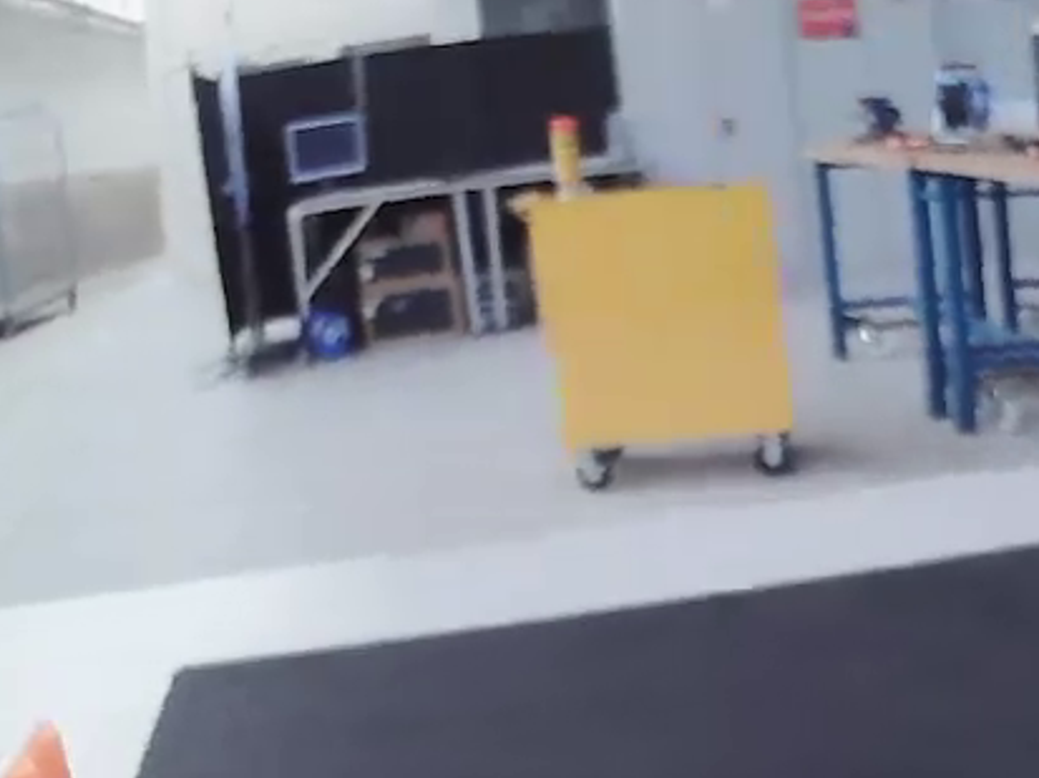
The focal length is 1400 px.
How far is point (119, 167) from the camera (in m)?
7.867
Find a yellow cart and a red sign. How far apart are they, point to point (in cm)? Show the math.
Yellow cart: pixel (655, 280), depth ≈ 366.4 cm
Red sign: pixel (828, 16), depth ≈ 631.8 cm
Gap across the image ≈ 208.0 cm
Depth gap = 631.8 - 366.4 = 265.4 cm
Distance = √(gap across the image² + depth gap²) = √(208.0² + 265.4²) = 337.2 cm
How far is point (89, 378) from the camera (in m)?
6.215
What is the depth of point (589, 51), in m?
6.211
